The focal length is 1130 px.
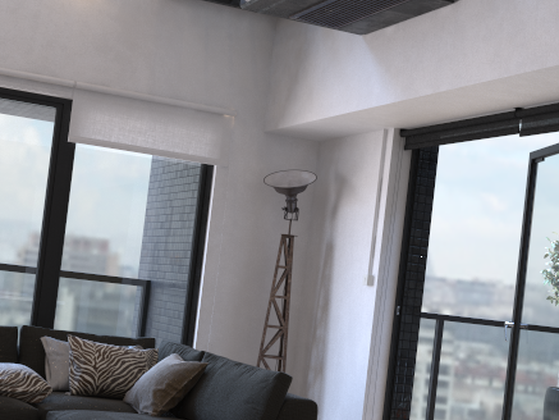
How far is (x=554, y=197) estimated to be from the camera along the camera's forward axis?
630 cm

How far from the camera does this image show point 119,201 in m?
6.97

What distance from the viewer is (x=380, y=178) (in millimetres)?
6577

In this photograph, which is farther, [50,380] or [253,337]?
[253,337]

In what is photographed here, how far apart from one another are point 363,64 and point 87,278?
215cm

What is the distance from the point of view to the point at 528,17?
4769 mm

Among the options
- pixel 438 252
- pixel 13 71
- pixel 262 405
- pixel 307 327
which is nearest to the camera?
pixel 262 405

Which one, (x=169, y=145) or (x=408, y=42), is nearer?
(x=408, y=42)

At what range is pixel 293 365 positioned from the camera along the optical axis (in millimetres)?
7321

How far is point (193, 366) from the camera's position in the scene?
554 cm

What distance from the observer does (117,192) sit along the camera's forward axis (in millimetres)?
6963

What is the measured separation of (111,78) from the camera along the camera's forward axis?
6.88m

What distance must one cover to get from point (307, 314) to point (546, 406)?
5.86 feet

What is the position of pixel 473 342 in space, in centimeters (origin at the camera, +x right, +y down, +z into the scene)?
(158, 108, 919)

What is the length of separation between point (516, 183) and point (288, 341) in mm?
38267

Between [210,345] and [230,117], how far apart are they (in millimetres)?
1440

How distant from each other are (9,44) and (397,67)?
2.36 metres

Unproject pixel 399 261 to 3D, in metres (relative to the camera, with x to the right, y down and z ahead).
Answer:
(0.69, 0.30, 6.52)

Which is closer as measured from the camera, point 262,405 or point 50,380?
point 262,405

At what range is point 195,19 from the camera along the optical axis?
711cm

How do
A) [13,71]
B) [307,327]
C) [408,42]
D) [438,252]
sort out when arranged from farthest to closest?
[438,252], [307,327], [13,71], [408,42]

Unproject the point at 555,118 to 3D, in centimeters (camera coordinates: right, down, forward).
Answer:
(127, -42, 528)

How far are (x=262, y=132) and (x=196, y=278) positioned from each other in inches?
40.4
